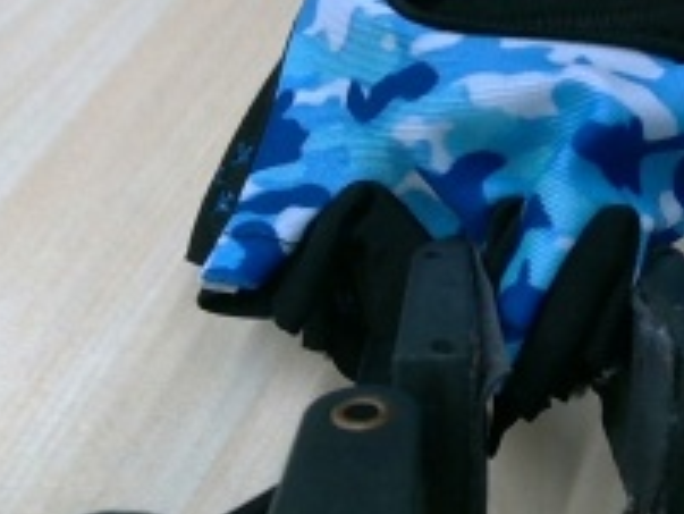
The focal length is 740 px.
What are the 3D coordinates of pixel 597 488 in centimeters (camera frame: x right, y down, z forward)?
(4.1, 3.7, 11.4)

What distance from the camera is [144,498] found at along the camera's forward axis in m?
0.14

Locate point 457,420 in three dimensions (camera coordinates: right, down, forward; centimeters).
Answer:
(1.1, 1.6, 7.1)

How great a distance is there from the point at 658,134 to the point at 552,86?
1.3cm

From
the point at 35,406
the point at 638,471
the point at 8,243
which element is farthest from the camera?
the point at 8,243

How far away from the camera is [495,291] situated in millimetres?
87

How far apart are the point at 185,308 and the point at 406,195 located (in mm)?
73

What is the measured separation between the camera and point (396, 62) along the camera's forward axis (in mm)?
91

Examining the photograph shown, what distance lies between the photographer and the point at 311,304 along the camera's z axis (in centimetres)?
9.7

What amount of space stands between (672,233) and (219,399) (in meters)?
0.09

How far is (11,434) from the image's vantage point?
151mm

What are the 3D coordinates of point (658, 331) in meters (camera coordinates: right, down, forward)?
(0.033, 0.008, 0.074)

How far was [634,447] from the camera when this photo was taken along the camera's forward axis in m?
0.08

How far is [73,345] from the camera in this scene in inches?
6.19

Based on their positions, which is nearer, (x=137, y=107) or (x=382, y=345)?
(x=382, y=345)

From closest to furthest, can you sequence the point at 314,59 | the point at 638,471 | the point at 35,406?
the point at 638,471, the point at 314,59, the point at 35,406

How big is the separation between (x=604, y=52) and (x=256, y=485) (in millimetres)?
92

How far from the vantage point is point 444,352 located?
72 millimetres

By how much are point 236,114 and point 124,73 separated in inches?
1.41

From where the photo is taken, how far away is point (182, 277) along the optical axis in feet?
0.52

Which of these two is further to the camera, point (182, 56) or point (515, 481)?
point (182, 56)

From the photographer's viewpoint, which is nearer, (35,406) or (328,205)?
(328,205)
